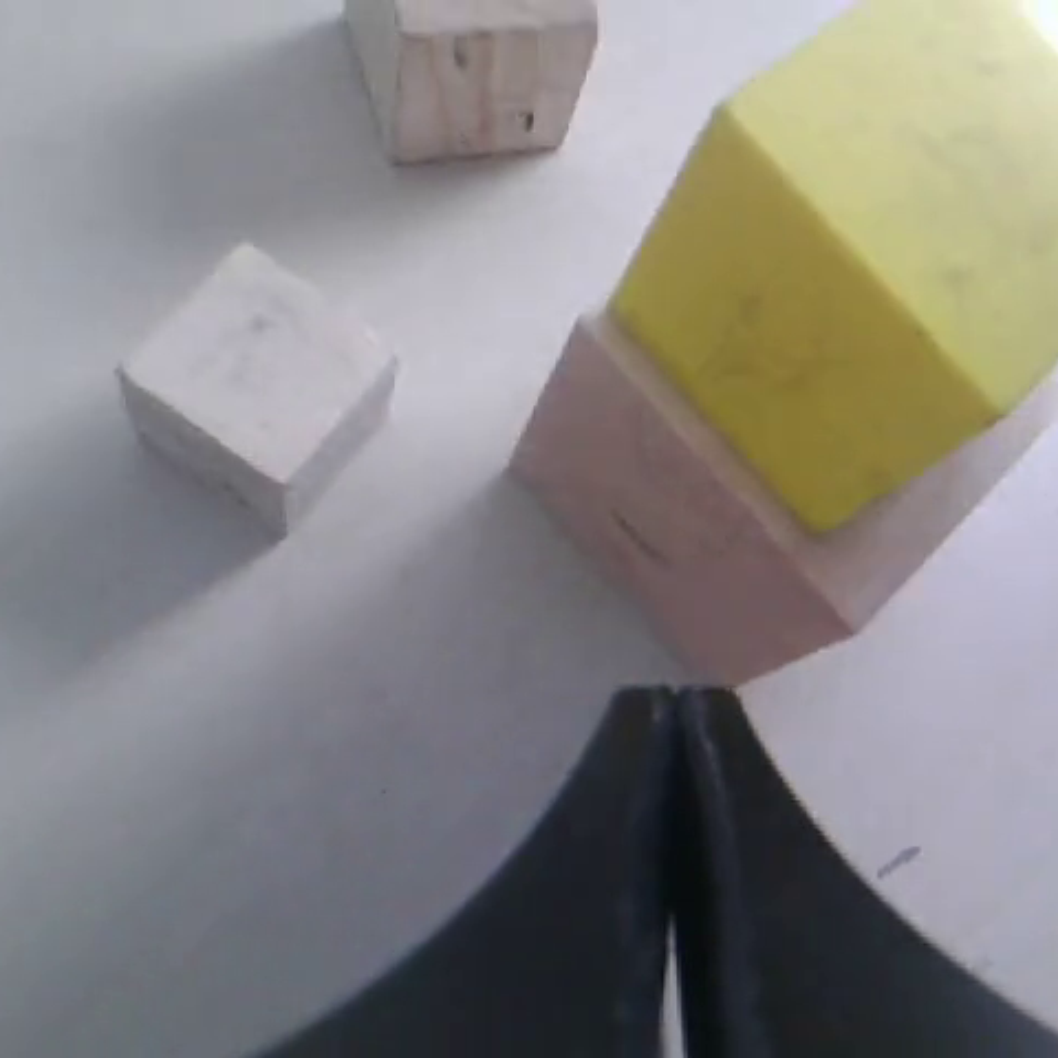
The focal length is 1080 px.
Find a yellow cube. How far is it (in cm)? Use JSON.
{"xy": [909, 214], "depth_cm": 15.6}
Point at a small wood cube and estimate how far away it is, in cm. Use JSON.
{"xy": [748, 594], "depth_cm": 22.1}
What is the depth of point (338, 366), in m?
0.23
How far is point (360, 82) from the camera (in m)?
0.30
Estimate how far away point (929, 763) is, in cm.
28.5
